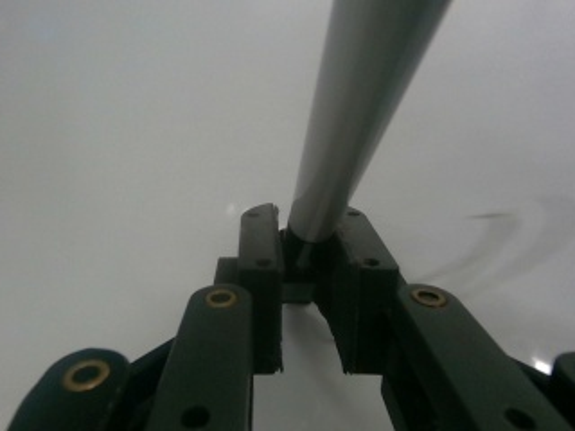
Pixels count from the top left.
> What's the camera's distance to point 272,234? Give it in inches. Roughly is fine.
4 inches
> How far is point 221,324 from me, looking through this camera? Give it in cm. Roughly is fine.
6 centimetres
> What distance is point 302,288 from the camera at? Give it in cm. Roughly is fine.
11 centimetres
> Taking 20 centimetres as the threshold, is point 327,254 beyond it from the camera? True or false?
false
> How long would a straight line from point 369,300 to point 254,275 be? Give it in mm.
23 millimetres
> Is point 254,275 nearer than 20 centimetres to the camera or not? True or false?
true
